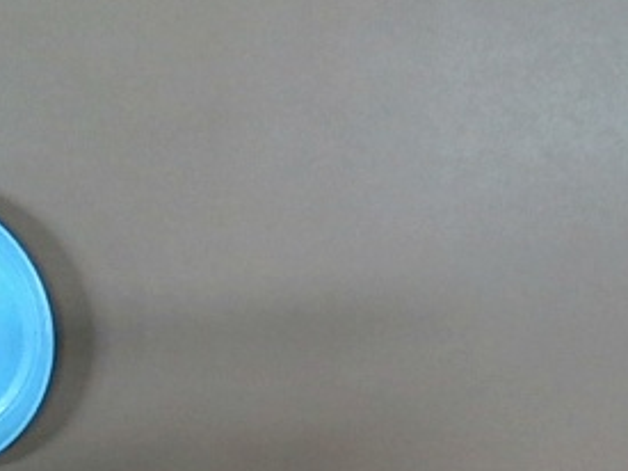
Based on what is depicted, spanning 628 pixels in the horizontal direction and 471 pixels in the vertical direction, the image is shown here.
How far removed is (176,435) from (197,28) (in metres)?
0.270

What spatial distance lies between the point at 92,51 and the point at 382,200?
210 millimetres

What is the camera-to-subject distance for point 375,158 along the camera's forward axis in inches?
23.28

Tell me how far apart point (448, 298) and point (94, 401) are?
0.832ft

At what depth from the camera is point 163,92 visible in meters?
0.609

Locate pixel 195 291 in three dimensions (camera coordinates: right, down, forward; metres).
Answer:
(-0.078, 0.039, 0.611)

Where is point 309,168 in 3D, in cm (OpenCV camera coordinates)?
(-0.1, -4.3, 59.8)

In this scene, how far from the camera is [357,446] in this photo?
600 mm

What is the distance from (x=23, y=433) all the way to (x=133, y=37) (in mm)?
278

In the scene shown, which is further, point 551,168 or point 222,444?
point 222,444

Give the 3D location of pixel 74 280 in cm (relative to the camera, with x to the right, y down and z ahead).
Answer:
(-15.9, 3.2, 62.2)

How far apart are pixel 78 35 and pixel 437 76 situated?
233mm

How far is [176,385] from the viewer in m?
0.616

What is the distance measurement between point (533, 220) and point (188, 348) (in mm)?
248

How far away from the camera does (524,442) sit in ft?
1.916

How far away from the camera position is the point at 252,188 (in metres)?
0.603

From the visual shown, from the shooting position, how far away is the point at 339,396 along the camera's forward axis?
1.971ft

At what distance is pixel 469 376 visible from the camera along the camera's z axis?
0.588m

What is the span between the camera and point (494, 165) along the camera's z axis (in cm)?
58.1
